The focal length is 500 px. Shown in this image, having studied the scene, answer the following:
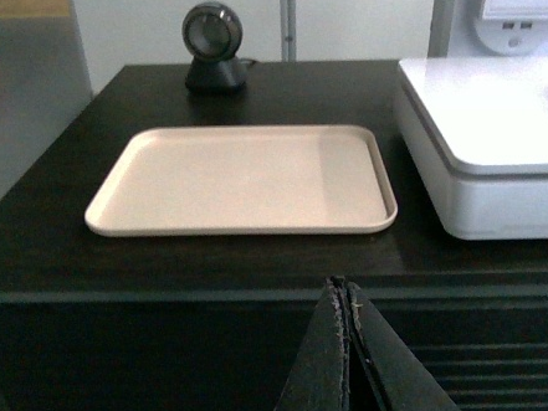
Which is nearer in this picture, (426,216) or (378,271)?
(378,271)

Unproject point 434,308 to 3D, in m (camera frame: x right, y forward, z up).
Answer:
(0.138, 0.428, -0.089)

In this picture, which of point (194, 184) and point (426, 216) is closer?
point (426, 216)

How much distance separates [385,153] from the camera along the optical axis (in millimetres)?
588

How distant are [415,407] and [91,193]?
1.732ft

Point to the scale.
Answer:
(495, 126)

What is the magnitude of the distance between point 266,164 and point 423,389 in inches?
20.16

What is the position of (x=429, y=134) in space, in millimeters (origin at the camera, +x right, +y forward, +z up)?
(149, 471, 68)

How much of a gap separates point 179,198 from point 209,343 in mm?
154

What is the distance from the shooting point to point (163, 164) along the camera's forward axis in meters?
0.590

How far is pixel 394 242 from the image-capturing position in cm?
44.5

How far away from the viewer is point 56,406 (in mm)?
513

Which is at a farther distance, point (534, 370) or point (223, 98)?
point (223, 98)

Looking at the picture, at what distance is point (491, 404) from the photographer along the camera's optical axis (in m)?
0.486

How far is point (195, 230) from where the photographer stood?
18.29 inches

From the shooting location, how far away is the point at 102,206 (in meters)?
0.511

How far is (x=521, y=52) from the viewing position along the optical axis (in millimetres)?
669

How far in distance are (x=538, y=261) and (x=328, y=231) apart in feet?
0.591
